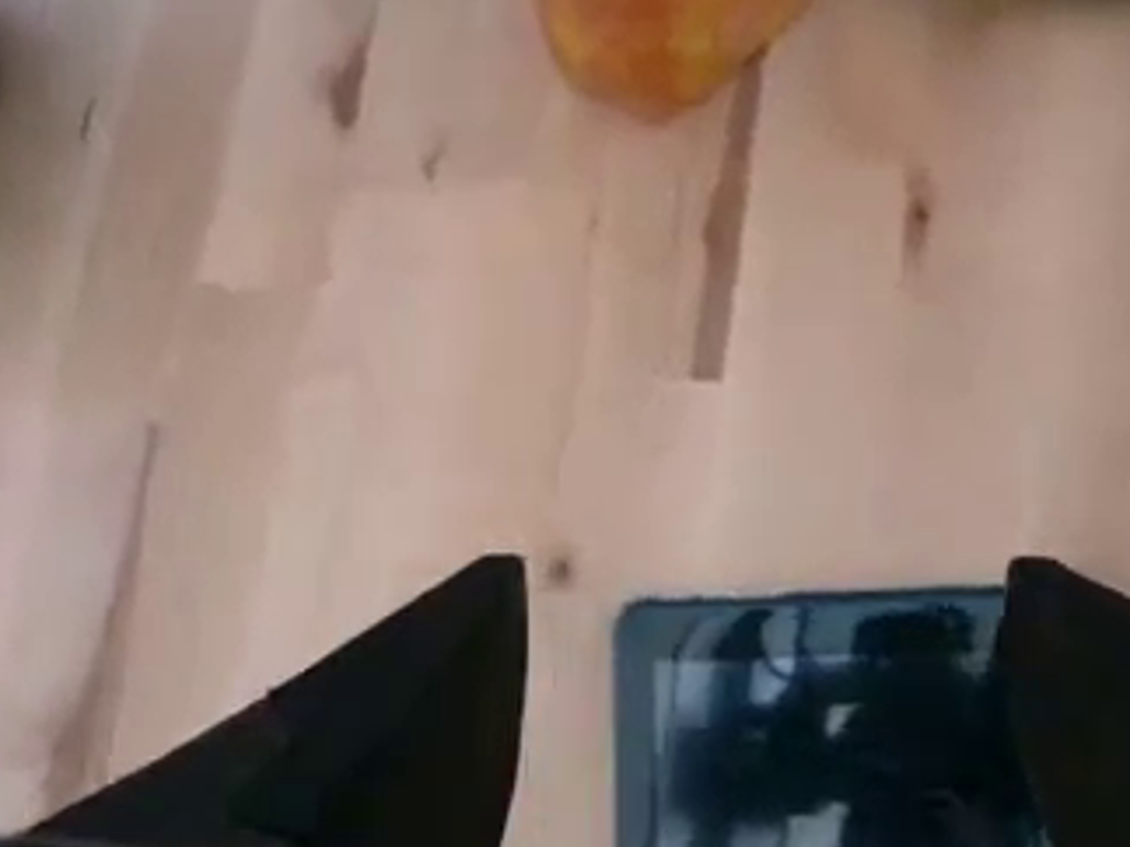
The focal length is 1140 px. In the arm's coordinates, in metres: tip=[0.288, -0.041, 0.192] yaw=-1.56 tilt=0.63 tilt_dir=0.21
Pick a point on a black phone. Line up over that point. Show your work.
Black phone: pixel (841, 792)
Where the gripper would land: (832, 687)
Offset right in the image ~ 0.002 m
Offset up in the image ~ -0.028 m
Image right, in the arm's axes = (cos(yaw), sin(yaw)) = (cos(-1.56), sin(-1.56)) = (0.011, -1.000)
Image up, in the arm's axes = (-sin(yaw), cos(yaw)) = (1.000, 0.011)
Move = offset right * image right + offset up * image up = 0.002 * (0.011, -1.000) + (-0.028) * (1.000, 0.011) = (-0.028, -0.002) m
Target = tip + move = (0.288, -0.041) + (-0.028, -0.002) = (0.260, -0.043) m
Distance to move = sqrt((-0.028)**2 + (-0.002)**2) = 0.028 m
Lined up before moving (within 0.02 m)? 0.028 >= 0.02, so no
